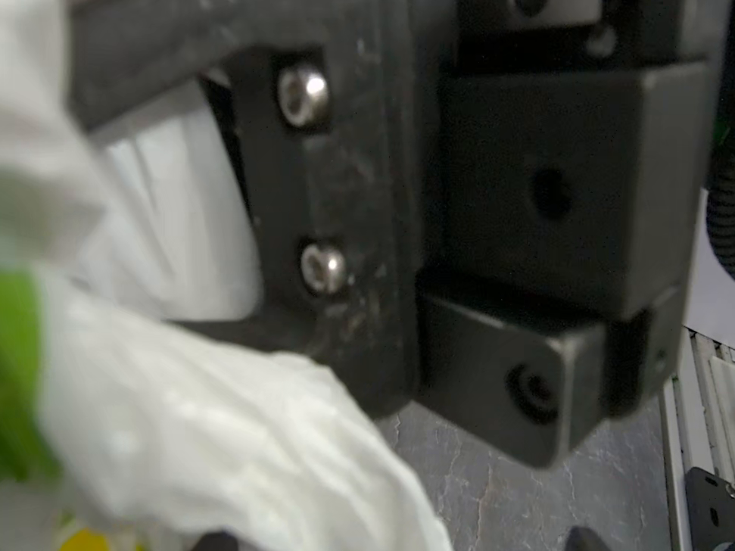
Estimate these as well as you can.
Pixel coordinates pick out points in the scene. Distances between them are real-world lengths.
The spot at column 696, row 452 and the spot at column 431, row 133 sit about 51.0 centimeters from each other.
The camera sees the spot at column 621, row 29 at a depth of 5.9 centimeters.
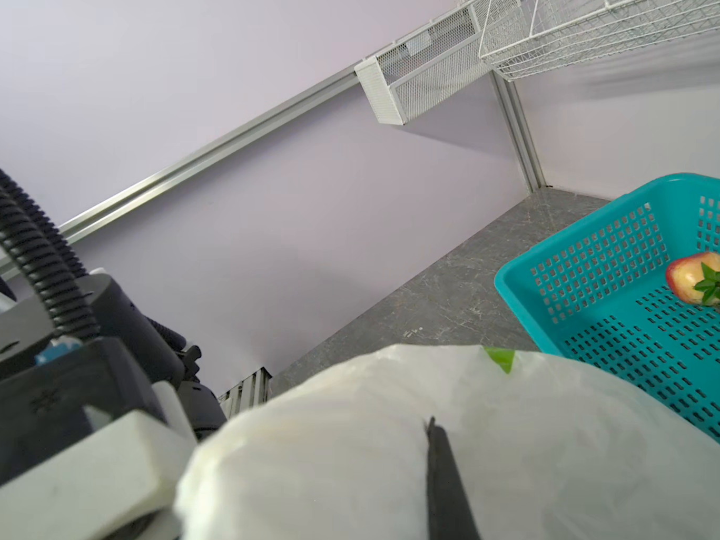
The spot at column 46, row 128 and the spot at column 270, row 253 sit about 36.0 centimeters from each other.
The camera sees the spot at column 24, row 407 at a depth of 9.3 centimeters.
